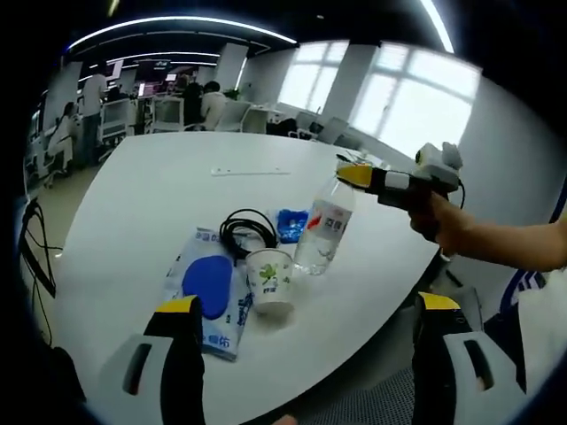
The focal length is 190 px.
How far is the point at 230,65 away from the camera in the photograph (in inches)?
150.95

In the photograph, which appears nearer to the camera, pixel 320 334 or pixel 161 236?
pixel 320 334

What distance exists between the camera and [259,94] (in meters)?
4.477

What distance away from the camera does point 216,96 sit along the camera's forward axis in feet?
5.456

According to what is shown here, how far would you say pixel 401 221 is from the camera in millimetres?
688

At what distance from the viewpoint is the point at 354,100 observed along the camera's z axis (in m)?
2.518

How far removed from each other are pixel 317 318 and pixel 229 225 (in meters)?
0.225

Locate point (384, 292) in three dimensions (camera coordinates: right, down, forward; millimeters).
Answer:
(174, 157, 352)

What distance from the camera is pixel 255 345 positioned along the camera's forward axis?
203 mm

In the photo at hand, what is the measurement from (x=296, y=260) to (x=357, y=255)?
20.3 cm

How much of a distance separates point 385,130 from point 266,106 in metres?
2.332

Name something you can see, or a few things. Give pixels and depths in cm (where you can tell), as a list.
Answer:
- coiled black cable (247, 229)
- blue-and-white packet (210, 289): 23.5 cm
- thin strip (250, 171): 61.7 cm
- small blue pouch (291, 224): 42.1 cm
- white table (159, 186): 39.5 cm
- paper cup (269, 279): 23.7 cm

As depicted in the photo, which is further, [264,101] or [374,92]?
[264,101]

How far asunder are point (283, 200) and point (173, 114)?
1960 mm

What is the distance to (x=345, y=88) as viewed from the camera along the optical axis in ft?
8.403

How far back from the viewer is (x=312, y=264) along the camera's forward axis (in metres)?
0.270

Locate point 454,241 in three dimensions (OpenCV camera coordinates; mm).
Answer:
(218, 32, 203)

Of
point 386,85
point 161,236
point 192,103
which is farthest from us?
point 386,85
